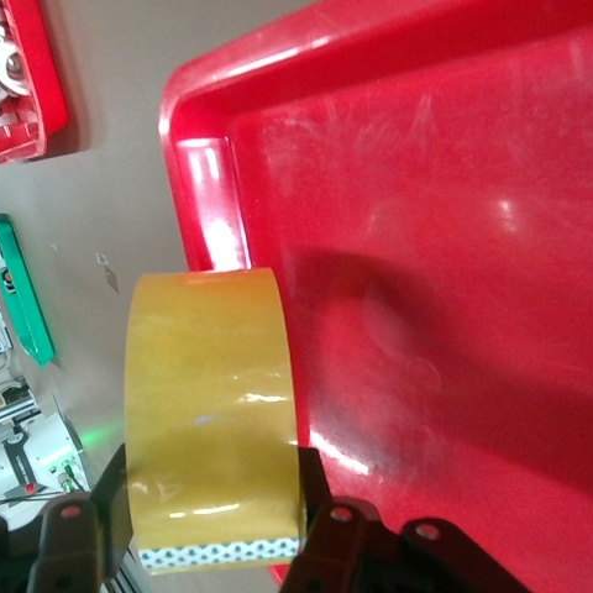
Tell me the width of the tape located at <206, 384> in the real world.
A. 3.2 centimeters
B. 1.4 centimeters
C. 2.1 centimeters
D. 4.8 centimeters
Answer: D.
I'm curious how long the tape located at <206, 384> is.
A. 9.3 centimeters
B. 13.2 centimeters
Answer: A.
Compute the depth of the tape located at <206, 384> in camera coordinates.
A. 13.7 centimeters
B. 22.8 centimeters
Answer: A.
